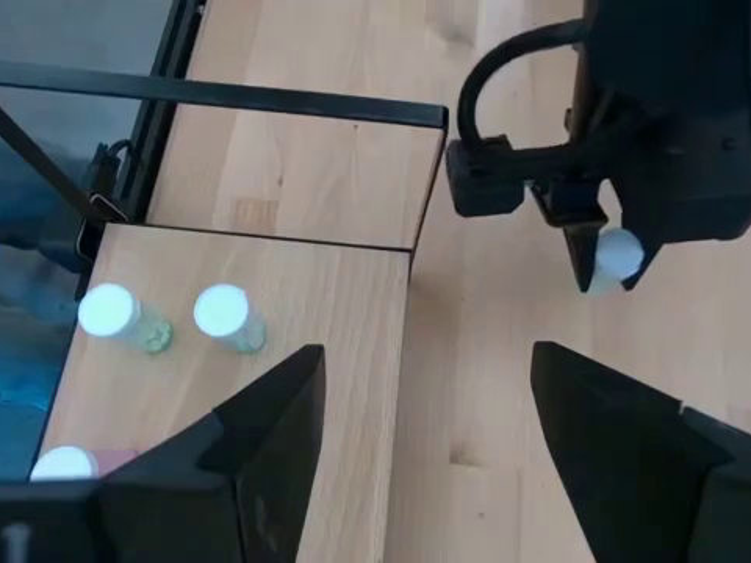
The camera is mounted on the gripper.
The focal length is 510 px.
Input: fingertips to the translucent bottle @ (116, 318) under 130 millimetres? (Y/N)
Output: N
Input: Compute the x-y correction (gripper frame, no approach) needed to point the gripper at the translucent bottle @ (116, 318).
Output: left 141 millimetres / down 48 millimetres
